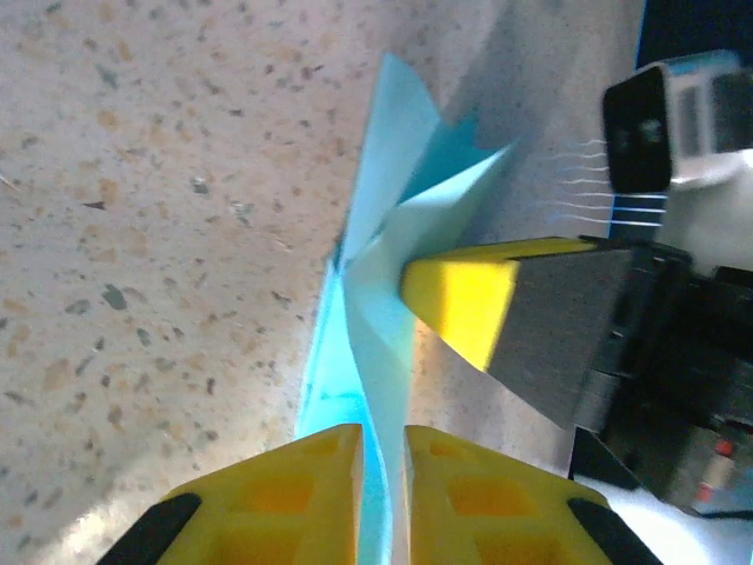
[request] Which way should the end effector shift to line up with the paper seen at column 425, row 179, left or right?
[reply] right
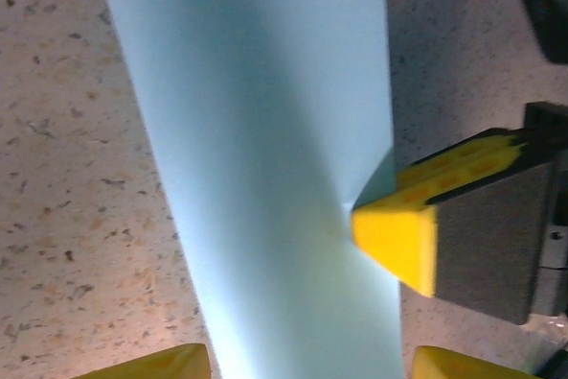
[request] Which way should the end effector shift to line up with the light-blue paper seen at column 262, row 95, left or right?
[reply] left
